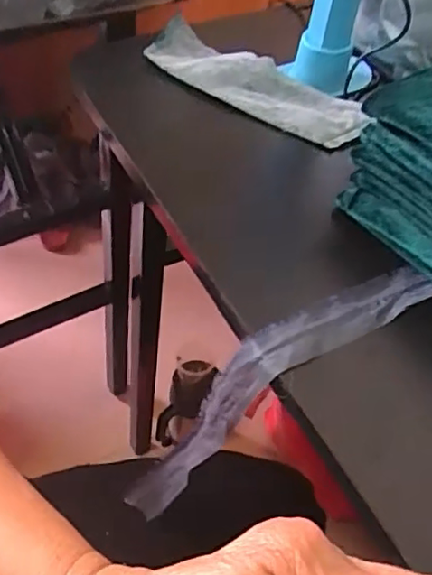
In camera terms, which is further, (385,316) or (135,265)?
(135,265)

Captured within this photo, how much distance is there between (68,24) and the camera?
54.8cm

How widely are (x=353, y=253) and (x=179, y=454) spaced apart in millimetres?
207

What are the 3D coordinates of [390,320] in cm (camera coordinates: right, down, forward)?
(9.6, 2.1, 35.8)

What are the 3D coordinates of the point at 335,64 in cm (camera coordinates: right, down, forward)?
(8.6, -16.4, 49.4)

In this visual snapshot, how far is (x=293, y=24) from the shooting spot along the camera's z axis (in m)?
0.611

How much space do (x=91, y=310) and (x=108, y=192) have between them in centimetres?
21.6

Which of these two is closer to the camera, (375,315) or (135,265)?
(375,315)

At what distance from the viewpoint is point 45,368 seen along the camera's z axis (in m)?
0.977

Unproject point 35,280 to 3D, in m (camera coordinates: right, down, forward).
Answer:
(-0.445, -0.013, 1.452)

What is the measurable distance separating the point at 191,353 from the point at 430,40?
565mm

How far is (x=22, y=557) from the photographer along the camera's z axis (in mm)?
195

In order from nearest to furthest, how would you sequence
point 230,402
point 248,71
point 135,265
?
1. point 230,402
2. point 248,71
3. point 135,265

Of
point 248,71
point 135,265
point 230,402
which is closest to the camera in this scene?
point 230,402

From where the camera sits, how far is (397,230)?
1.270 ft

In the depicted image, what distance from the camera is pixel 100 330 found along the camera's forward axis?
0.971 m

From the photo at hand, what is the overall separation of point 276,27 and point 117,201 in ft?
0.951

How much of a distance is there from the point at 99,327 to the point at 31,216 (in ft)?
0.949

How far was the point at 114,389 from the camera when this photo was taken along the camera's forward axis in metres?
1.130

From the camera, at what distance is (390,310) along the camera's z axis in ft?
1.183

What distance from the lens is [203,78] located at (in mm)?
495

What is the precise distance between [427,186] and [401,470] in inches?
6.35

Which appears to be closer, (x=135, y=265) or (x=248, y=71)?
(x=248, y=71)
